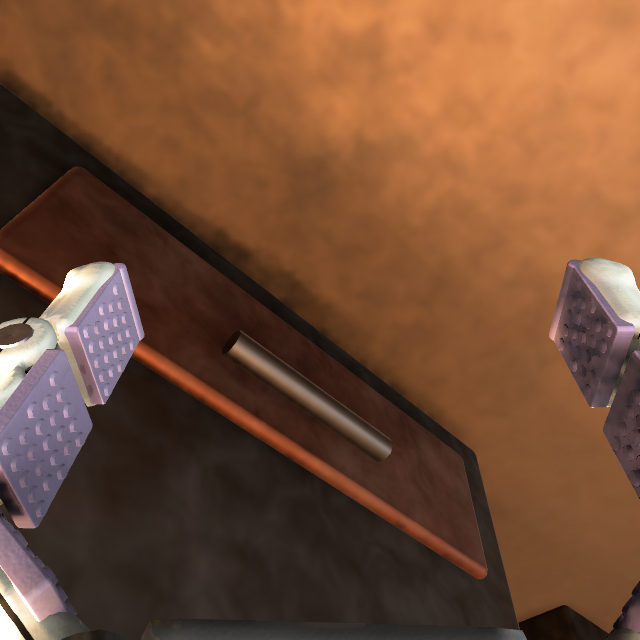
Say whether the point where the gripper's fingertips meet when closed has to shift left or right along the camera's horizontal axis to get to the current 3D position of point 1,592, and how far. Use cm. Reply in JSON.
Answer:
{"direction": "left", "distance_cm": 4.5}

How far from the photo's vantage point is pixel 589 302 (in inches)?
4.64

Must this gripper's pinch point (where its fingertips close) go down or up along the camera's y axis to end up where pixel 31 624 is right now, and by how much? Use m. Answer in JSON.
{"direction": "down", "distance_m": 0.044}

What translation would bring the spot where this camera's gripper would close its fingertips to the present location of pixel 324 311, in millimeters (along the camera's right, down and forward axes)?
(2, -9, 838)

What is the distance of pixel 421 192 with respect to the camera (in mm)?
843

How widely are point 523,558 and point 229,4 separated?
4.509ft

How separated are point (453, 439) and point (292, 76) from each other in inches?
27.48

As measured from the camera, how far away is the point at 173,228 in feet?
2.618

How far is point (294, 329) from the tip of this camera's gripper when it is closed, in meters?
0.693

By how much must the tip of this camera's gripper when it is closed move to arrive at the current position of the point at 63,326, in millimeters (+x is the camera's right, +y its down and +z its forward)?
(-59, 7, -26)

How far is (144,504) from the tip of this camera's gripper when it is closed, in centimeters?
42.4

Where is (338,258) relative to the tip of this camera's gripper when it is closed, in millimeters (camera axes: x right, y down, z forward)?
(25, -97, 775)

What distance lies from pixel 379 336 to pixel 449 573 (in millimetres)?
408

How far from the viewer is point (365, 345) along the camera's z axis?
101.8 cm

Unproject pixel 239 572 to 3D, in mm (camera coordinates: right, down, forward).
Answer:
(-76, 239, 520)

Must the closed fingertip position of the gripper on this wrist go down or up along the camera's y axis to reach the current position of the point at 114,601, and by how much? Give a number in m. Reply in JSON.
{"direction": "down", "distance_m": 0.222}

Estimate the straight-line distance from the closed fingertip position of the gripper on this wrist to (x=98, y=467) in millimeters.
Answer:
418

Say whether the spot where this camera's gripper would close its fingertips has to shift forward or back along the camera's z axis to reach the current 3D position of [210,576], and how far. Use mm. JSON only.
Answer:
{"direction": "forward", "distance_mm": 356}

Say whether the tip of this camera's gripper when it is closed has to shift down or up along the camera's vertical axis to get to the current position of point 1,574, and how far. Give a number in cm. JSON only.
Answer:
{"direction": "down", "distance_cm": 3.8}

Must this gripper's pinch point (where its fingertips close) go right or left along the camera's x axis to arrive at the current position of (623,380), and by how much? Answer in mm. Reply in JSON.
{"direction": "right", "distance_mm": 53}
